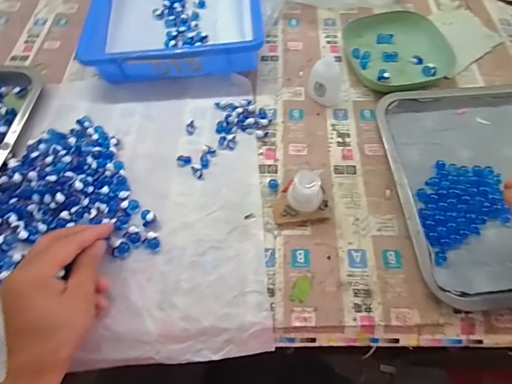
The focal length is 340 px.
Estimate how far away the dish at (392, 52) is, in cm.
51.6
